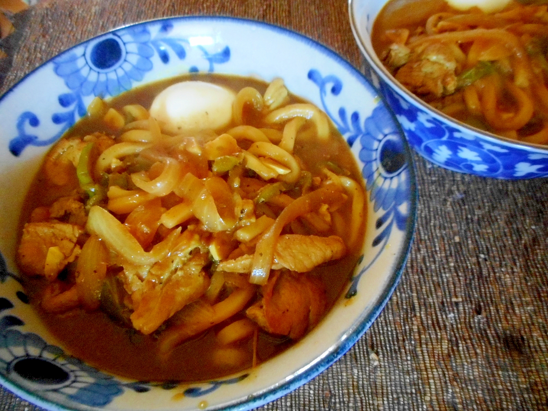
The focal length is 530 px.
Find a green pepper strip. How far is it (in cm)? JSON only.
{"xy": [87, 177], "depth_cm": 27.3}
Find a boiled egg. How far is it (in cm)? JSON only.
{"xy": [193, 107], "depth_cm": 30.4}
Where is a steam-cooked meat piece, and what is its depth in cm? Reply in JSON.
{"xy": [294, 253], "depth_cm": 24.2}
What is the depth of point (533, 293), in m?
0.27
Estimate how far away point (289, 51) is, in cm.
29.9
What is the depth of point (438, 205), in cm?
30.5
